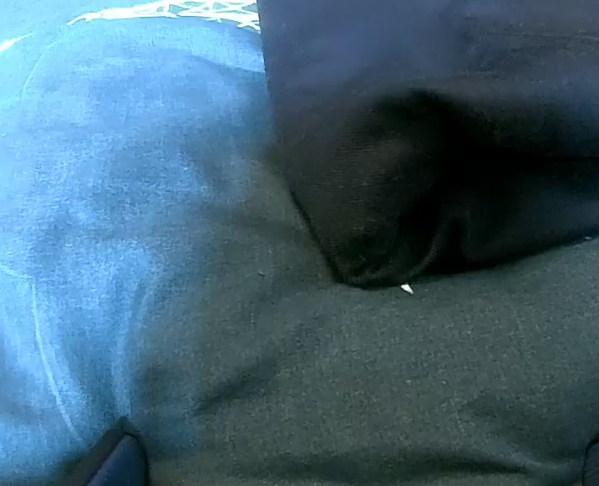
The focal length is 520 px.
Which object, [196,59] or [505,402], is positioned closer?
[505,402]

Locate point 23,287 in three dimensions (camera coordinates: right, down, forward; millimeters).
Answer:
(-64, 9, 107)

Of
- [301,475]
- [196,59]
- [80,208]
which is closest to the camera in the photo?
[301,475]

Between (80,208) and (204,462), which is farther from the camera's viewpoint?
(80,208)

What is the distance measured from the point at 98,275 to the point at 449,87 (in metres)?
0.08

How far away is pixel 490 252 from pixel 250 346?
0.06 m

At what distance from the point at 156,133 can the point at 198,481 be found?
100 mm

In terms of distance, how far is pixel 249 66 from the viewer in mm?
180

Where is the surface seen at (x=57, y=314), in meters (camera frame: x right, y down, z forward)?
(-0.053, 0.014, 0.103)

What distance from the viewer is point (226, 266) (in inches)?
4.42

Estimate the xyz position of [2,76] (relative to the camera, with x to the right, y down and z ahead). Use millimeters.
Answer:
(-132, -75, 192)

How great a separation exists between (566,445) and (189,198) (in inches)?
4.01

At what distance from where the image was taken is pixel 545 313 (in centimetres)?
9.6

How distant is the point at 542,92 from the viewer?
0.314 ft

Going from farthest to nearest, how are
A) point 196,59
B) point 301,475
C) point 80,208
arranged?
point 196,59
point 80,208
point 301,475

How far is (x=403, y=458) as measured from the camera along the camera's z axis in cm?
8.4

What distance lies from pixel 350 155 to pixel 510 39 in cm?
5.7

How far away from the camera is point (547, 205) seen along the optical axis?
0.346 feet

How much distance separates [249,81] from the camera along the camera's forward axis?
17.2 centimetres

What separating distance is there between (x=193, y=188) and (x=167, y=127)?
3.2 centimetres

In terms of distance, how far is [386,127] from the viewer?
102mm

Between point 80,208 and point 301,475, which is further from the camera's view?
point 80,208

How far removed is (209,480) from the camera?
0.09 meters
